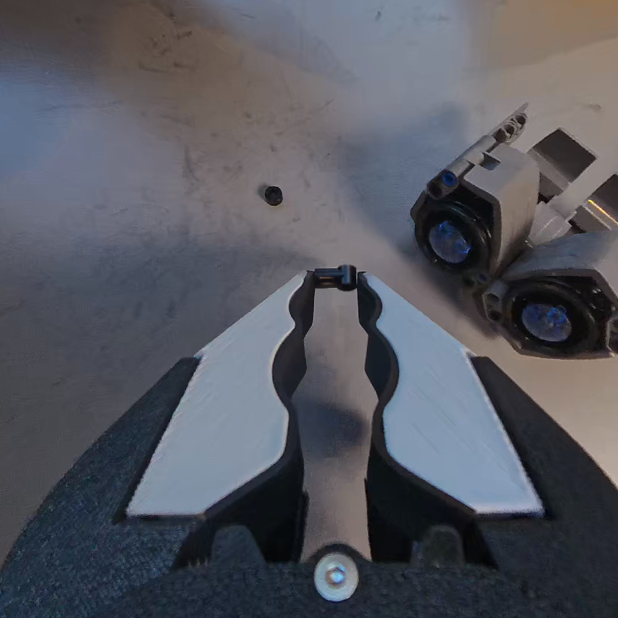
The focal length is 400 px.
Euclidean distance the small black pin at column 339, row 275 to the point at column 244, row 590:
4.1 in
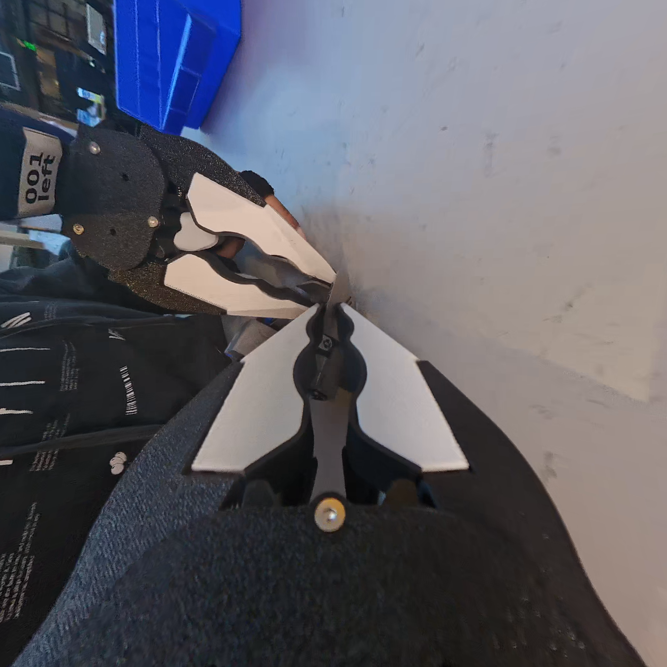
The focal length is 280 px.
Euclidean distance the point at column 79, row 379 to the point at column 411, row 383:
12.4 in
